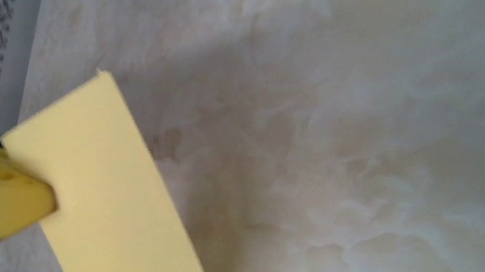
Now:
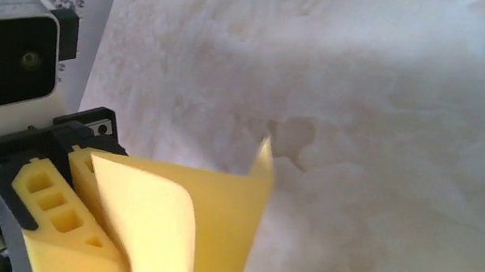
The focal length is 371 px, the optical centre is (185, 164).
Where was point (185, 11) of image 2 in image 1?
[85, 75]
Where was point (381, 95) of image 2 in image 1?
[211, 95]
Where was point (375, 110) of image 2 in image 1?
[210, 105]
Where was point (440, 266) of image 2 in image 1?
[257, 184]
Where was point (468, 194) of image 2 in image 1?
[260, 136]
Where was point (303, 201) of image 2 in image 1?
[183, 180]
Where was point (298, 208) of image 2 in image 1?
[181, 186]
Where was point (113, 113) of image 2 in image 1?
moved
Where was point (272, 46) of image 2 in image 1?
[147, 84]
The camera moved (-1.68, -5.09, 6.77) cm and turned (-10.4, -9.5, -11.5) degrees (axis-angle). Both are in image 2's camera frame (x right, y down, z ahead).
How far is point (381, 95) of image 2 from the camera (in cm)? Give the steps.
In image 1: (211, 95)
Lens distortion: small
Corrected for the turn = (211, 95) rotated by (10.4, 9.5, 11.5) degrees = (299, 33)
Parallax in x = 299 − 381 = -82 px
Pixels from centre = 299 − 185 = 114 px
Depth = (focal length × move right − pixels from centre × move ahead) ÷ parallax = (371 × (-1.68) − 114 × 6.77) ÷ (-82) = (-623.28 − 771.78) ÷ (-82) = -1395.06 ÷ (-82) = 17.0 cm
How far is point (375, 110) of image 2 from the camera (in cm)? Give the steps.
In image 1: (210, 105)
Lens distortion: small
Corrected for the turn = (210, 105) rotated by (10.4, 9.5, 11.5) degrees = (295, 44)
Parallax in x = 295 − 375 = -80 px
Pixels from centre = 295 − 185 = 110 px
Depth = (focal length × move right − pixels from centre × move ahead) ÷ parallax = (371 × (-1.68) − 110 × 6.77) ÷ (-80) = (-623.28 − 744.7) ÷ (-80) = -1367.98 ÷ (-80) = 17.1 cm
